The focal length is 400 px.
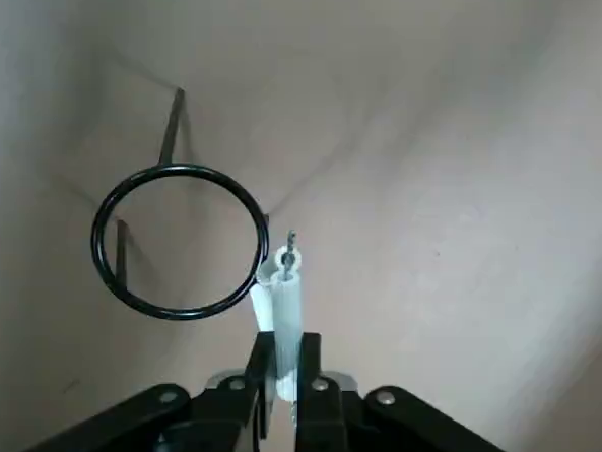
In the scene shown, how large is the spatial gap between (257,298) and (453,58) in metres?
0.26

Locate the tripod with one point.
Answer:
(181, 241)

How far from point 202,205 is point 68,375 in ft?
0.64

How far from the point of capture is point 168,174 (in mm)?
186

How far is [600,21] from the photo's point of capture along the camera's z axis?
12.59 inches

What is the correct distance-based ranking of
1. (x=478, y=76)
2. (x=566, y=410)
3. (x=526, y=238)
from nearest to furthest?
(x=478, y=76), (x=526, y=238), (x=566, y=410)

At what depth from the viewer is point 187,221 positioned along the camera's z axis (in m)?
0.31

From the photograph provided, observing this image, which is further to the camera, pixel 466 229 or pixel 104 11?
pixel 466 229

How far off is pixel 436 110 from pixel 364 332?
0.22 metres

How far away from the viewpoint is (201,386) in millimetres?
378

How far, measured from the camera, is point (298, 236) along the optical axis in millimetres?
338

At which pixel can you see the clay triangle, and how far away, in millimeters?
(277, 283), 142 millimeters

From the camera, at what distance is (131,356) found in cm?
35.0

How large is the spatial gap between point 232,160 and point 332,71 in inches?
3.95

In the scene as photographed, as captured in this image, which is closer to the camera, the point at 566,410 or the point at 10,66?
the point at 10,66

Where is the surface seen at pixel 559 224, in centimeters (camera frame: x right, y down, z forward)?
(26.4, -0.1, 39.2)

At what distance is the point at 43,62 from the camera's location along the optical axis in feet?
0.84

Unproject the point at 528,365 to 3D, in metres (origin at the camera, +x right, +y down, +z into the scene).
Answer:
(0.273, 0.167, 0.461)

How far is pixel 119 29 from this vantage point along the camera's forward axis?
0.26 m
